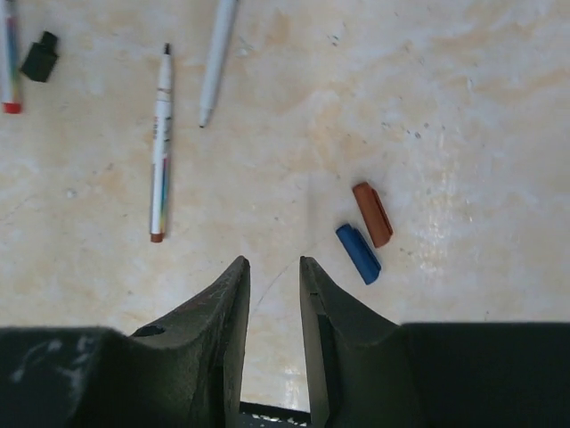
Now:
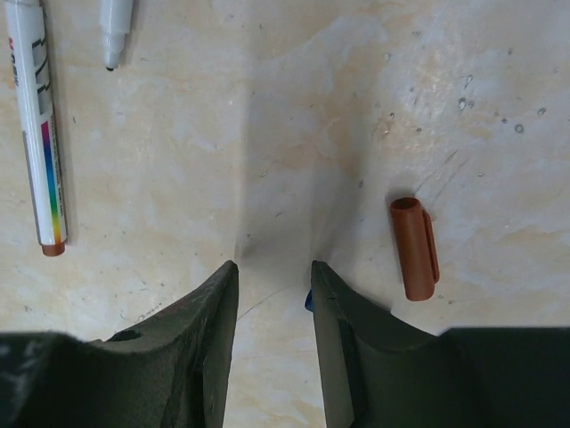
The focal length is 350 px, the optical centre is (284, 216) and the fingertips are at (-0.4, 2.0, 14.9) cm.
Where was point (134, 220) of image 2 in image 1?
[206, 216]
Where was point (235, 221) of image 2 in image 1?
[267, 209]
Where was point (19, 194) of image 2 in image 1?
[140, 207]
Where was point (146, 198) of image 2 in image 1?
[215, 200]
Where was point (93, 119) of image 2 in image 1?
[189, 156]
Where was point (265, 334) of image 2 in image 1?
[291, 295]
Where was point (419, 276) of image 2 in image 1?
[377, 230]
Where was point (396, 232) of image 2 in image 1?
[359, 204]
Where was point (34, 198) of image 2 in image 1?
[152, 204]
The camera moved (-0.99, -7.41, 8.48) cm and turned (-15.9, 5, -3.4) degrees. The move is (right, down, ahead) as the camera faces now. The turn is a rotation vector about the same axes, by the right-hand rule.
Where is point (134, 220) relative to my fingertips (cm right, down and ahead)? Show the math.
Match in image 1: (206, 216)
Lens distortion: small
With the camera's turn undone = (206, 216) rotated by (15.9, -5, 3.4) degrees = (172, 109)
Disparity in y = 109 - 220 = -111 px
Pixels from centre = 109 - 216 = -107 px
Depth = (focal length × move down - pixels from centre × move ahead) / disparity = (350 × (-7.41) - (-107) × 8.48) / (-111) = (-2593.5 - (-907.36)) / (-111) = -1686.14 / (-111) = 15.2 cm
Right of the camera = (x - centre x) × depth / focal length = (134 - 284) × 15.2 / 350 = -6.5 cm
Down from the camera = (y - centre y) × depth / focal length = (220 - 216) × 15.2 / 350 = 0.2 cm
Offset = (right, down, depth) - fingertips = (-6.5, 0.2, 15.2) - (-0.4, 2.0, 14.9) = (-6.1, -1.8, 0.3) cm
Between the fingers? no
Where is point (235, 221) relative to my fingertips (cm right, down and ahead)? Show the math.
Match in image 1: (267, 209)
Lens distortion: small
With the camera's turn undone = (267, 209) rotated by (15.9, -5, 3.4) degrees = (238, 106)
Disparity in y = 106 - 221 = -115 px
Pixels from centre = 106 - 216 = -110 px
Depth = (focal length × move down - pixels from centre × move ahead) / disparity = (350 × (-7.41) - (-110) × 8.48) / (-115) = (-2593.5 - (-932.8)) / (-115) = -1660.7 / (-115) = 14.4 cm
Right of the camera = (x - centre x) × depth / focal length = (235 - 284) × 14.4 / 350 = -2.0 cm
Down from the camera = (y - centre y) × depth / focal length = (221 - 216) × 14.4 / 350 = 0.2 cm
Offset = (right, down, depth) - fingertips = (-2.0, 0.2, 14.4) - (-0.4, 2.0, 14.9) = (-1.6, -1.8, -0.5) cm
Between the fingers? maybe
